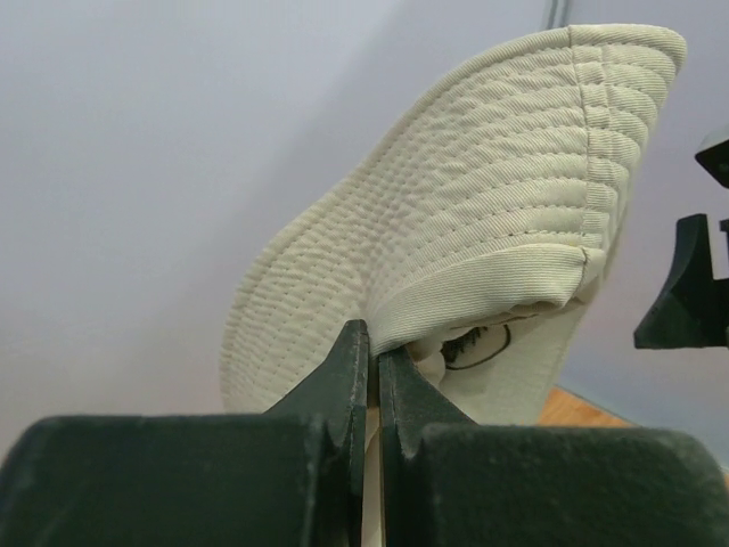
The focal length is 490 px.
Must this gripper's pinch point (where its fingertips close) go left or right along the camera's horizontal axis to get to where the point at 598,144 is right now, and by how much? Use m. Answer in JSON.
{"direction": "right", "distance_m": 0.051}

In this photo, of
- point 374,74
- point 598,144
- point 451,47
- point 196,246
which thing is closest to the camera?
point 598,144

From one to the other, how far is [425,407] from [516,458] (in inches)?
2.13

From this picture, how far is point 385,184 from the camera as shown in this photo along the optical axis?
0.134 m

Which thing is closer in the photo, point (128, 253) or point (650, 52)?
point (650, 52)

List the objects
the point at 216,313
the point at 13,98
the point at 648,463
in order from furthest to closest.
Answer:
the point at 216,313 → the point at 13,98 → the point at 648,463

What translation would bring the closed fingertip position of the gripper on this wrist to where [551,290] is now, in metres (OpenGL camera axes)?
(0.038, 0.016, 0.041)

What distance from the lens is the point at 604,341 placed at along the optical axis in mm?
874

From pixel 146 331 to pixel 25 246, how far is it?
0.136m

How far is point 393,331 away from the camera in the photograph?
118 millimetres

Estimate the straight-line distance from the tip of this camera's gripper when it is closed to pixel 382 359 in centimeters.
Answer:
3.4

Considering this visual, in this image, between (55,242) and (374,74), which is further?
(374,74)

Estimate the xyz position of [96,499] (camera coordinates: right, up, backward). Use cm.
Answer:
(-1.7, -1.5, -3.2)

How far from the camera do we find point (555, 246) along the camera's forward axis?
0.110m

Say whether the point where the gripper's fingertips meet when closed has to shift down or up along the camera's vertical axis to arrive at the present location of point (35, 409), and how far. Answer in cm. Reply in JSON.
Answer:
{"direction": "down", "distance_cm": 10.2}

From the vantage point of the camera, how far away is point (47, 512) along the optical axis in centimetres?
3.1

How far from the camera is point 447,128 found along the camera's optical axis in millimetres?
124

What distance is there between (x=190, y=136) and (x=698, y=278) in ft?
1.452

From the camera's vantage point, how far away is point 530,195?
113mm

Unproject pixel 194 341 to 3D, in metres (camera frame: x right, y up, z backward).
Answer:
(-0.186, -0.074, -0.540)

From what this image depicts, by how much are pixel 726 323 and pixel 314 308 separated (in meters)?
0.341

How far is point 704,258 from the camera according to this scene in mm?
352

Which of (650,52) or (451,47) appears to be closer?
(650,52)

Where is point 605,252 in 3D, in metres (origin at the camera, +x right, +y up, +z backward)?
(0.058, 0.005, -0.116)

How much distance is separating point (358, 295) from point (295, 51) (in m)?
0.454

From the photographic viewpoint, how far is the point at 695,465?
33mm

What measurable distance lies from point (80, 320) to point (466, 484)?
0.492 metres
